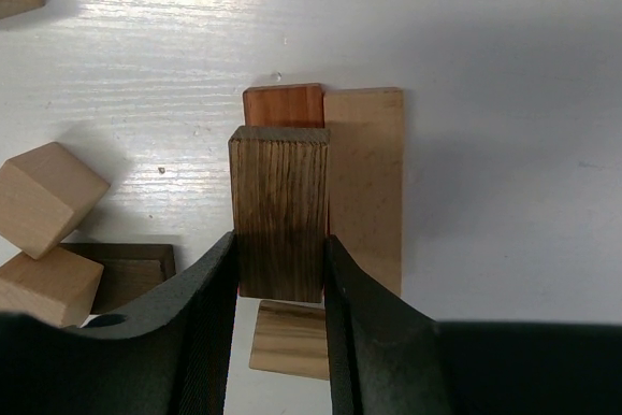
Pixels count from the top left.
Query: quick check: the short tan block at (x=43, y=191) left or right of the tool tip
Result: Left, judging by the image.
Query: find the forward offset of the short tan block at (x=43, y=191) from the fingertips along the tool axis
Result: 1.5 cm more.
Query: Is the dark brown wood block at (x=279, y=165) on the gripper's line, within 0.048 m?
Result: yes
